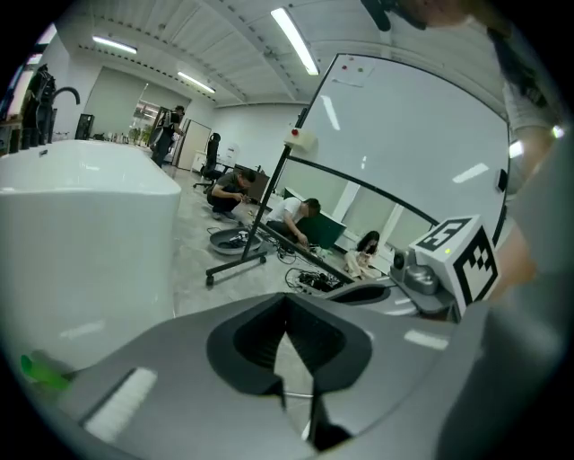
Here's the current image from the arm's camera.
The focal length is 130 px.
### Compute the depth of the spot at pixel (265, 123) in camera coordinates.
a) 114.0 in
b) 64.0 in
a

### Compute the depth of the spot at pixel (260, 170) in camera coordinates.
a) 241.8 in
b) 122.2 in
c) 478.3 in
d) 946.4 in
b

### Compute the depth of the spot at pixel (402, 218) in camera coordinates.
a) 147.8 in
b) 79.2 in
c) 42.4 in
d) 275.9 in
b

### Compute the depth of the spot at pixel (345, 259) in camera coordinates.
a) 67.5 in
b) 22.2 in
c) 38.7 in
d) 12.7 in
a

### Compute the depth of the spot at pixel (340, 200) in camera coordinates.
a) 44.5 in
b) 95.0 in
b

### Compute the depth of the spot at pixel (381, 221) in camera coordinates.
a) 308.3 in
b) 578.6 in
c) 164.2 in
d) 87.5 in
d

